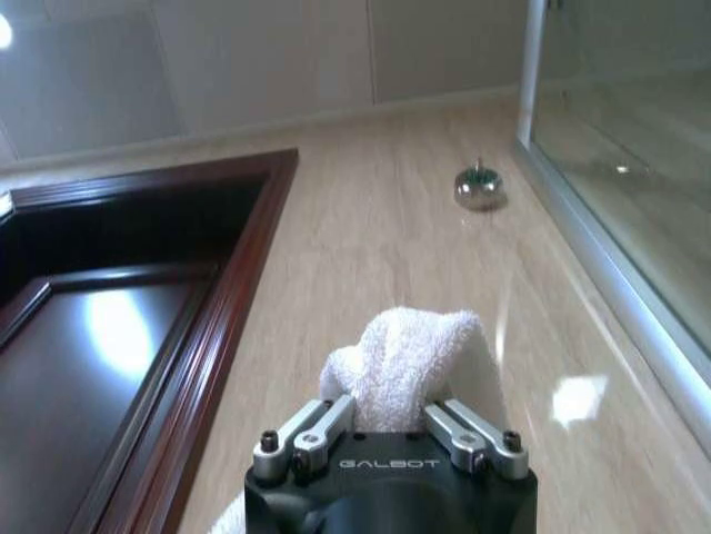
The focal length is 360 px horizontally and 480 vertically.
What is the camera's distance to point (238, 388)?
471 mm

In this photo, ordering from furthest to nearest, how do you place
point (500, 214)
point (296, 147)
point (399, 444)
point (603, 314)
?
1. point (296, 147)
2. point (500, 214)
3. point (603, 314)
4. point (399, 444)

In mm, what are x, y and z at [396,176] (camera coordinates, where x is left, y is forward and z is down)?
(-85, 825, -160)

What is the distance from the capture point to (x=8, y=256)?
37.00 inches

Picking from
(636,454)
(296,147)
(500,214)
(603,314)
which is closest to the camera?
(636,454)

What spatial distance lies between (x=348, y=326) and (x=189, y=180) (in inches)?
24.36

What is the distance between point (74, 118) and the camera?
1.156m

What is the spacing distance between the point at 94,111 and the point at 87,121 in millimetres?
43

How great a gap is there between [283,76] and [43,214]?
0.707 meters

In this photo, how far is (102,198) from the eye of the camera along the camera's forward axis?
0.932 metres

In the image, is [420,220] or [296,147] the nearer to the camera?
[420,220]

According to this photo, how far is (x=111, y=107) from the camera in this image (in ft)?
3.739

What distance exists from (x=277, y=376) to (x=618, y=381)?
41.6 centimetres

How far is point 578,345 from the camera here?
0.455 m

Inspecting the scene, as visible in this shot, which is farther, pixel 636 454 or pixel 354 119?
pixel 354 119

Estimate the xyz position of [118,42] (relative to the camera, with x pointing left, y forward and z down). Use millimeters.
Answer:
(711, 1060, -501)

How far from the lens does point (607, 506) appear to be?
0.337 m

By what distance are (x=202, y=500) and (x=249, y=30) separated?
0.974 m

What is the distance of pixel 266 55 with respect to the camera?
1064 millimetres

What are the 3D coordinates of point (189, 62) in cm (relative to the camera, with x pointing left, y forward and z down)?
(50.9, 107.9, -46.4)

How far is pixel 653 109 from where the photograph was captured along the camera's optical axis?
0.489 meters

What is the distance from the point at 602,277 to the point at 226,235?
824mm

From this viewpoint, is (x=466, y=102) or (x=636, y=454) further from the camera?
(x=466, y=102)
